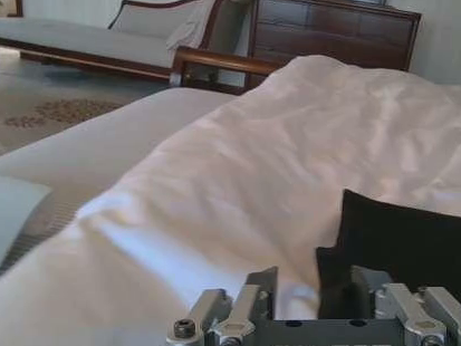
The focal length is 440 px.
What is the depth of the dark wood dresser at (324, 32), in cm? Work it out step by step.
True size ≈ 115.0 cm
Edge pixels: (251, 22), (413, 45)
Apparent size = √((413 − 251)² + (45 − 22)²) = 164 px
Depth = focal length × true size / apparent size = 440 × 115.0 / 164 = 308.5 cm
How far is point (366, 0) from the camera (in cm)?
339.7
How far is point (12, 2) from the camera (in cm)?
435.1
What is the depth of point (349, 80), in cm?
133.6
